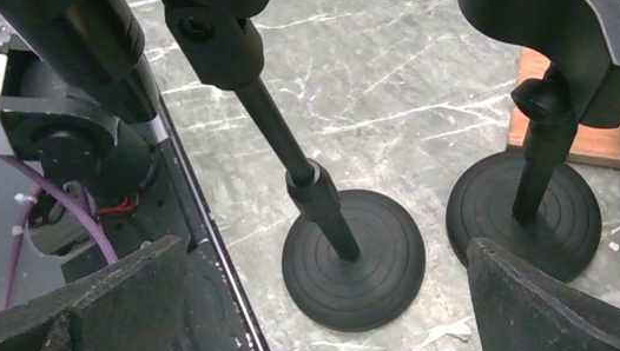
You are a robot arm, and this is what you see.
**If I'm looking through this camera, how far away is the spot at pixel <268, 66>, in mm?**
I'd say 500 mm.

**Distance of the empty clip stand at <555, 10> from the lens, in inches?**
Maybe 7.1 in.

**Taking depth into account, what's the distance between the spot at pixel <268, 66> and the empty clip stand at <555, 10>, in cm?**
Roughly 34.8 cm.

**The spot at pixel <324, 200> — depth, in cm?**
I'd estimate 27.8 cm.

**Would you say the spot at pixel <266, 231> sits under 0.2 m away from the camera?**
no

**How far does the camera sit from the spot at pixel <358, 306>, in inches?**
The spot at pixel <358, 306> sits about 14.4 in away.

